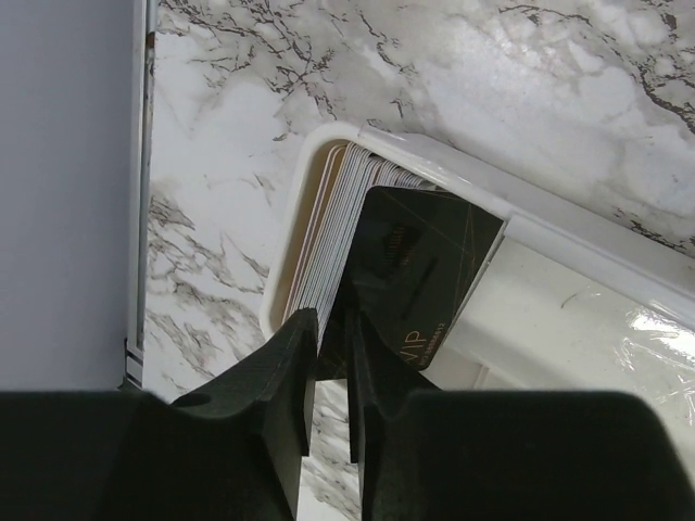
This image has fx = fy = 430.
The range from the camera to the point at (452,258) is 16 centimeters.
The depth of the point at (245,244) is 25 centimeters.
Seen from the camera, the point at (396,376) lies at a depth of 9 centimeters.
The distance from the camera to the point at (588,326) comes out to 17 centimeters.
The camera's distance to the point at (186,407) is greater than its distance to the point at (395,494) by 2 centimeters.
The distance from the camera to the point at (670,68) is 13 centimeters.
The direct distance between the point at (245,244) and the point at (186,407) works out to 19 centimeters.
